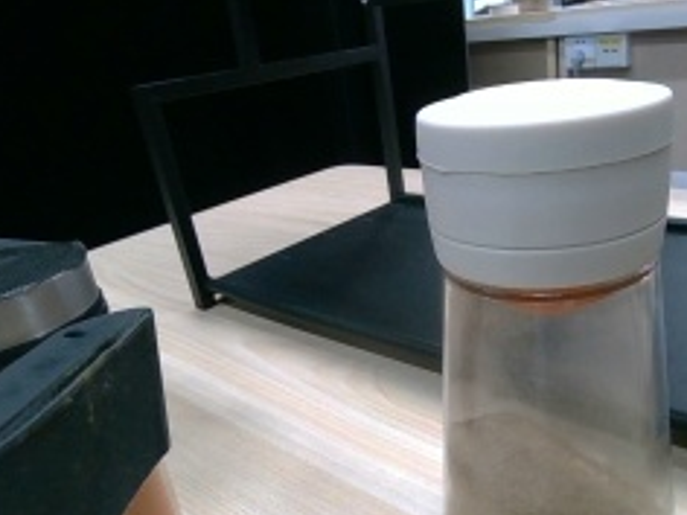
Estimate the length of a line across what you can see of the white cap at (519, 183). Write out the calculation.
Real size ≈ 5.3 cm
Endpoints: (426, 183), (668, 183)
Apparent size = 668 - 426 = 242 px
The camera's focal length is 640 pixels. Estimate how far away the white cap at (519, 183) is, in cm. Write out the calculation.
Distance from the camera = focal length × real size / apparent size = 640 × 5.3 / 242 = 14.0 cm
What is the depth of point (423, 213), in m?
0.489
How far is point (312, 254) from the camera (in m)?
0.432
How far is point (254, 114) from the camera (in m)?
1.617
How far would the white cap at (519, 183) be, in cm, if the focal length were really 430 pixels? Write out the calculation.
Distance from the camera = focal length × real size / apparent size = 430 × 5.3 / 242 = 9.4 cm
